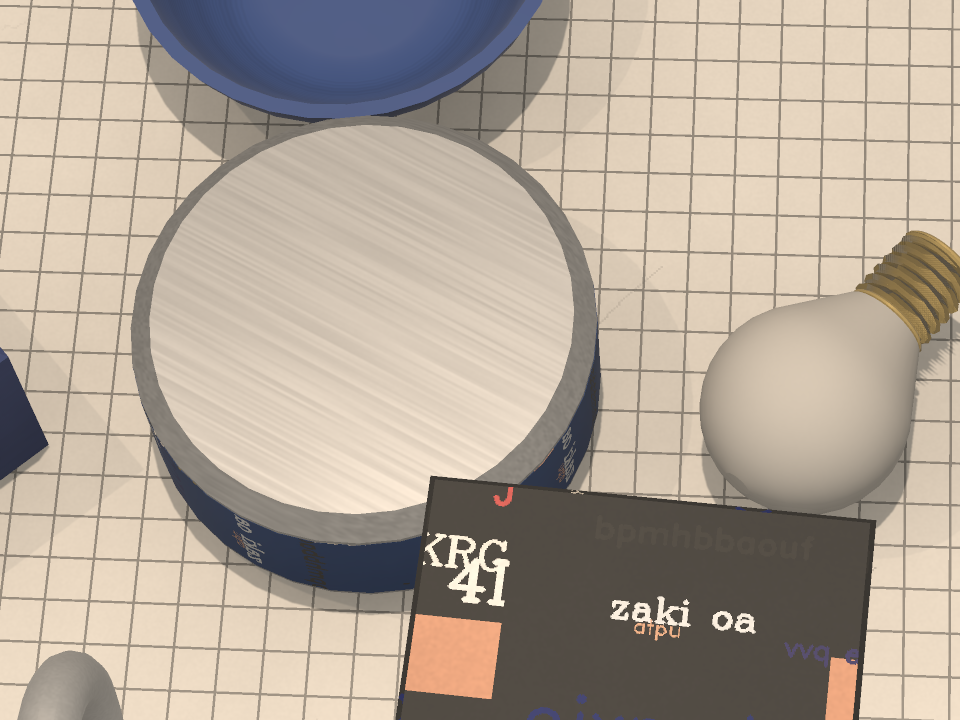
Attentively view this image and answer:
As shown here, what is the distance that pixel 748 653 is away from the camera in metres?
0.445

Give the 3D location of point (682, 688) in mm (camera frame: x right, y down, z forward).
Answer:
(27, 43, 444)

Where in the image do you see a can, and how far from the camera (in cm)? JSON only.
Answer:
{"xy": [362, 343], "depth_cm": 61.0}

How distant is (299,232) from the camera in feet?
2.031

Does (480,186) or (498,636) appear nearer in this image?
(498,636)

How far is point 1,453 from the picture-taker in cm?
63.1

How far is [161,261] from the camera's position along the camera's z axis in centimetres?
61.8

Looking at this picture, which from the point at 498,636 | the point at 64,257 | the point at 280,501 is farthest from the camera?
the point at 64,257

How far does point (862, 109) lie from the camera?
0.662 metres

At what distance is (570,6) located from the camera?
67.5 cm

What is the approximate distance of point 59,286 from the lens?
0.656 meters

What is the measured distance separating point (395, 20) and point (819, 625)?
25.4 centimetres

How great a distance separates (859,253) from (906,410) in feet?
0.166

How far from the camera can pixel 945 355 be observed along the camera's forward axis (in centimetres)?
64.0

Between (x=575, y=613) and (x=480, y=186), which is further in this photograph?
(x=480, y=186)

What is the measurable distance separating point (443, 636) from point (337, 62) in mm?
240

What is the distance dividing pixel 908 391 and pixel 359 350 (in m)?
0.099

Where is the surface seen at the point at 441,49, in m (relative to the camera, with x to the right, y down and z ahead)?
(-0.008, -0.061, 0.666)
